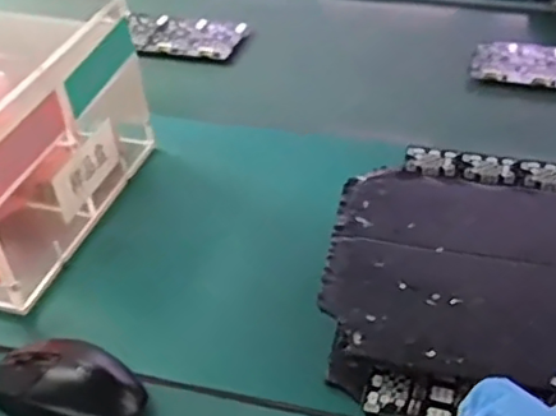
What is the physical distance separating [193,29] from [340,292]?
0.55 m

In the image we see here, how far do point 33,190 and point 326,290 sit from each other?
0.931 ft

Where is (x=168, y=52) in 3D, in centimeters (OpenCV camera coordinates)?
(-13.7, -19.5, 97.8)

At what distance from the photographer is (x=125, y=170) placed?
2.484ft

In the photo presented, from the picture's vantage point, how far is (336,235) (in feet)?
2.07

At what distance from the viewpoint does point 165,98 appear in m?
0.96

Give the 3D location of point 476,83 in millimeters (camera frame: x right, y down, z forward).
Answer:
(237, -148, 898)

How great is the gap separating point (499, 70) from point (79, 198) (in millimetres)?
514

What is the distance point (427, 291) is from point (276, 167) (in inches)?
8.39

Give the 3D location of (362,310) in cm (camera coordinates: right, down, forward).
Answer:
(6.4, 7.8, 56.6)

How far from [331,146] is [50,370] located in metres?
0.35

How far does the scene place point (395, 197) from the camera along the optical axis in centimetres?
66.3

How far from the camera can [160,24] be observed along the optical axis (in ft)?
3.42

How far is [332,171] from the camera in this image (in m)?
0.72

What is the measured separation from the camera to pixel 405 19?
99.6 cm

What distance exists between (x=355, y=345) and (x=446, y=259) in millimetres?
116

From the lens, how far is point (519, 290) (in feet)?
1.90

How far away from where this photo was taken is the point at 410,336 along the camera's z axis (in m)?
0.54
